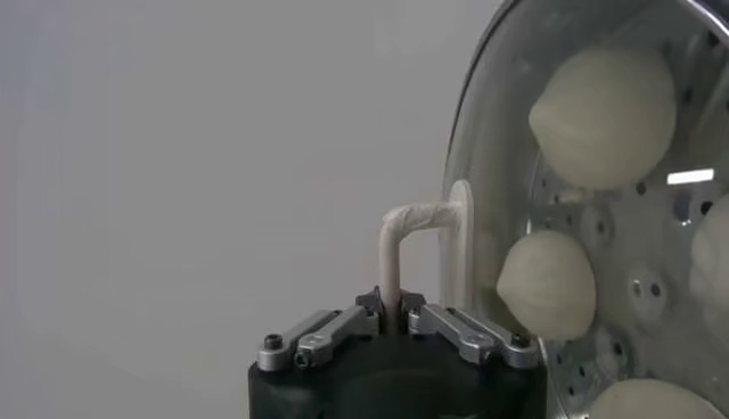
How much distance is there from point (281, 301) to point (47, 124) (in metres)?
0.339

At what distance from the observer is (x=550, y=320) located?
240mm

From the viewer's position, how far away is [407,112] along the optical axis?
0.490 meters

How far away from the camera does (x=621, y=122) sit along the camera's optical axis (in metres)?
0.179

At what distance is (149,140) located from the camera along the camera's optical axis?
0.445 meters

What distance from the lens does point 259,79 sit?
18.67 inches

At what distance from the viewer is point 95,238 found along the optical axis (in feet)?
1.401

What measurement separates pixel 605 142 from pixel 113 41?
528 millimetres

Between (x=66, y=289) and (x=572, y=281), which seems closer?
(x=572, y=281)

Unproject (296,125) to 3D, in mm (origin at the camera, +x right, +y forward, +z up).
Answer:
(-88, 476, 108)

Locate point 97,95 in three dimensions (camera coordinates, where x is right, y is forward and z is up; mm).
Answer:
(-319, 439, 137)

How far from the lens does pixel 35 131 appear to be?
1.396ft

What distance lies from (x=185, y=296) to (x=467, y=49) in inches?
18.72

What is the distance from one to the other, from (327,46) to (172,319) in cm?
38.7

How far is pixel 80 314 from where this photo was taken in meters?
0.419

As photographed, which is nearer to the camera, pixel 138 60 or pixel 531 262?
pixel 531 262

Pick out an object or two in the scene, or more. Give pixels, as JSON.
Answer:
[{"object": "cover", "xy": [484, 125]}]
